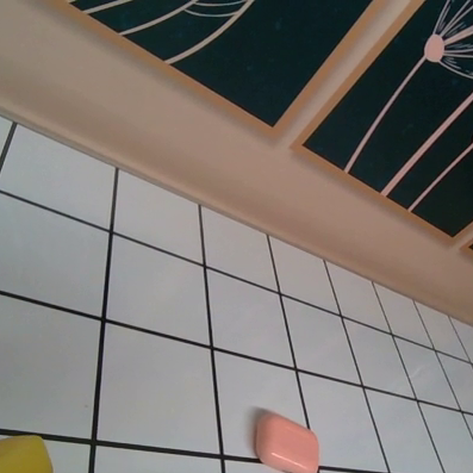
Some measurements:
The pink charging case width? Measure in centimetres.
4.1 cm
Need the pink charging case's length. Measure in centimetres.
5.8 cm
